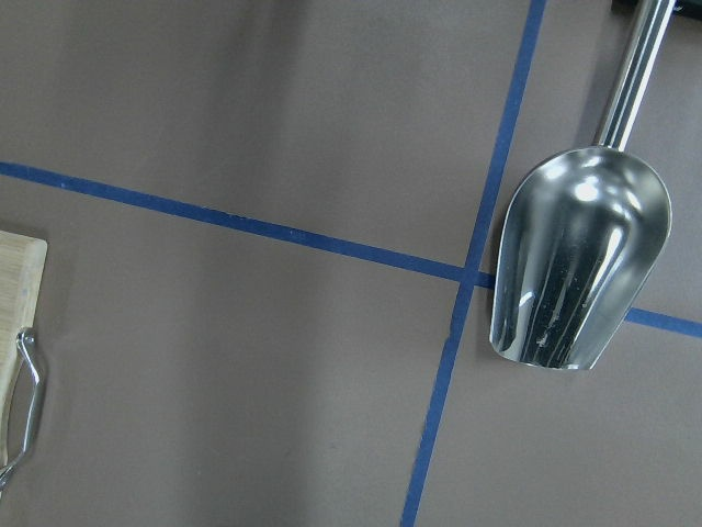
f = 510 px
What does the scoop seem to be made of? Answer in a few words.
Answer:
Shiny metal
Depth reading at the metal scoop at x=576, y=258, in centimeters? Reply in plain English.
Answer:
Seen from the camera, the metal scoop at x=576, y=258 lies at a depth of 32.0 cm.
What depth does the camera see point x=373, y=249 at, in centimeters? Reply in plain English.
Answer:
The distance between the lens and point x=373, y=249 is 34.9 cm.
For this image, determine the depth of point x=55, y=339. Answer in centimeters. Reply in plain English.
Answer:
The range from the camera to point x=55, y=339 is 35.7 cm.
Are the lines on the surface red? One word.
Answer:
No
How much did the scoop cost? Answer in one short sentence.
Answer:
I can't tell its price from the photo.
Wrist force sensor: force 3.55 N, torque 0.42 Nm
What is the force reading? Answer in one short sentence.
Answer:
The force reading is 3.55 N.
